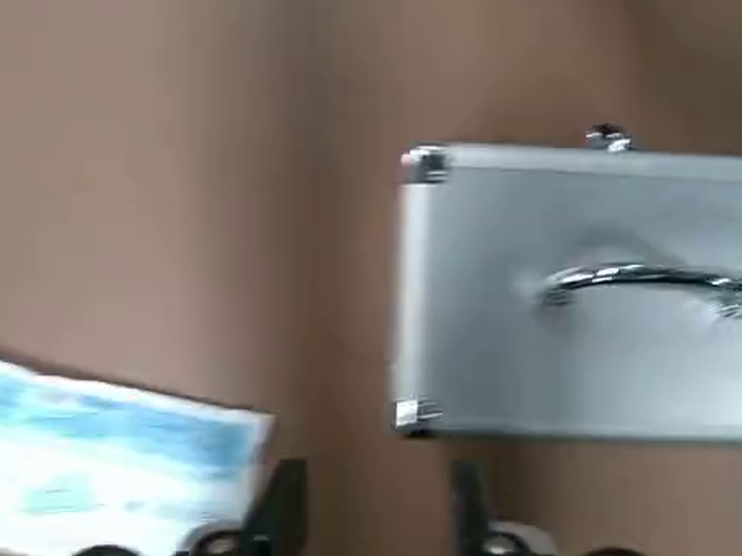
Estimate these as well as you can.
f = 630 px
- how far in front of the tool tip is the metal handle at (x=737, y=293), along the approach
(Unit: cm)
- Roughly 19.0 centimeters.
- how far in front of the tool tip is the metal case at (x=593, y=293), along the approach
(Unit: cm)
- Roughly 18.6 centimeters.
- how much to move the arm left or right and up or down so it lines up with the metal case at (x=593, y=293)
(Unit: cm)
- The offset is 10.1 centimeters to the right and 2.4 centimeters up.
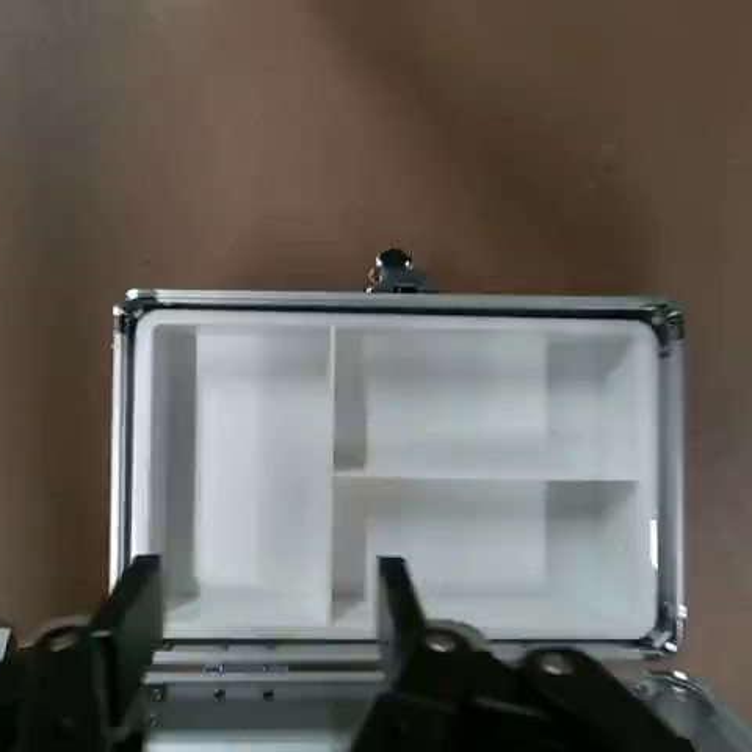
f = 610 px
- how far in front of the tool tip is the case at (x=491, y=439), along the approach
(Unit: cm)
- Roughly 14.9 centimeters.
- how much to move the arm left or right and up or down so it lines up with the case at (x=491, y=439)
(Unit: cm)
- The offset is 9.9 centimeters to the right and 0.5 centimeters up.
